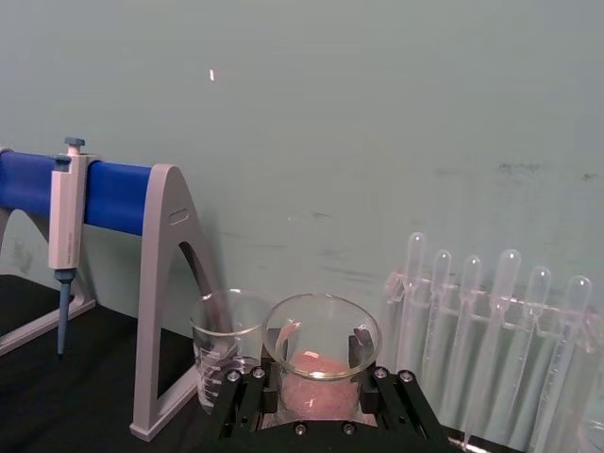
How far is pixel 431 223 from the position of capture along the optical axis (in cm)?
34.7

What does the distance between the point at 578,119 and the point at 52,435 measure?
562 millimetres

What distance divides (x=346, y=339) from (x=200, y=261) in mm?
289

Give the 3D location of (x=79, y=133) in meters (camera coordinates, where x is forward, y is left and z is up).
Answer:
(0.525, 0.313, 0.133)

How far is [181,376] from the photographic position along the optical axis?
0.468m

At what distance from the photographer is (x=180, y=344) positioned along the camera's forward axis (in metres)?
0.529

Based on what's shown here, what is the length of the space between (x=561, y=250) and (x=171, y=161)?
0.423 metres

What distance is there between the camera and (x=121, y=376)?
18.33 inches

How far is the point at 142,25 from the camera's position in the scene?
423 mm

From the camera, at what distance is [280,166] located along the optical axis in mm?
400

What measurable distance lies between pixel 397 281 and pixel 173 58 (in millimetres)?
348

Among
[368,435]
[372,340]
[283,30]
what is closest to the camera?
[368,435]

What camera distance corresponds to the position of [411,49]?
0.311 m

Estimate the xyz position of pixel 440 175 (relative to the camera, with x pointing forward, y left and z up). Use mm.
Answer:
(330, -125, 46)

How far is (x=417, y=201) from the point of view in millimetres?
347

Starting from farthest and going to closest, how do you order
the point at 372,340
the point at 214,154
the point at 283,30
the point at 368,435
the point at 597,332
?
the point at 214,154 > the point at 283,30 > the point at 597,332 > the point at 372,340 > the point at 368,435

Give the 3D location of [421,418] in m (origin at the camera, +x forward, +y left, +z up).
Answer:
(0.121, -0.040, -0.063)

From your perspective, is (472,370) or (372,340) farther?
(472,370)

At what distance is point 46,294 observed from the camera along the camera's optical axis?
0.654 metres

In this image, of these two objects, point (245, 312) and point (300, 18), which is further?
point (245, 312)

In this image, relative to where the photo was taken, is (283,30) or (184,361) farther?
(184,361)

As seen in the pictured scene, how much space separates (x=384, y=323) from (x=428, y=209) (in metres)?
0.136

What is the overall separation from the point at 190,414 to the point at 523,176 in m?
0.408
